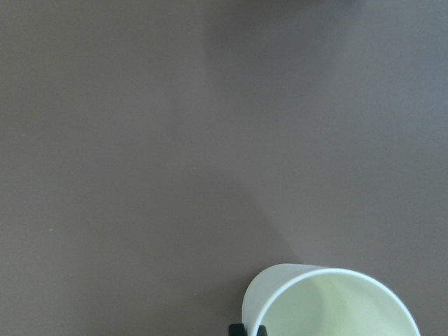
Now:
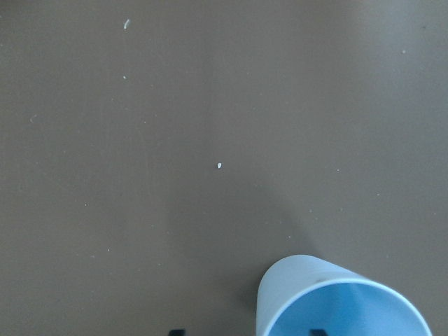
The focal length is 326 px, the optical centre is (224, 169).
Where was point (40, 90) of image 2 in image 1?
out of view
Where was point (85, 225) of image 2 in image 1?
out of view
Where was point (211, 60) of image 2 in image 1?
out of view
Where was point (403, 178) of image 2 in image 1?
out of view
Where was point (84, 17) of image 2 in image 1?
out of view
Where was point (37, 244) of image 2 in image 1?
out of view
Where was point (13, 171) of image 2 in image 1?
out of view
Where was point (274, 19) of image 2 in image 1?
out of view
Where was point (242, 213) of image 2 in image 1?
out of view
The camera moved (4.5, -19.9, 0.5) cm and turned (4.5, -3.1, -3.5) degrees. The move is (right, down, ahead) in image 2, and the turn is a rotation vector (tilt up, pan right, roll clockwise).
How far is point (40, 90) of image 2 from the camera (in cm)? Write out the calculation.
Match in image 1: out of view, so can't triangulate
Estimated depth ≈ 20.4 cm
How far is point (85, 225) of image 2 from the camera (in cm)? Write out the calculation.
Match in image 1: out of view, so can't triangulate
Estimated depth ≈ 20.4 cm
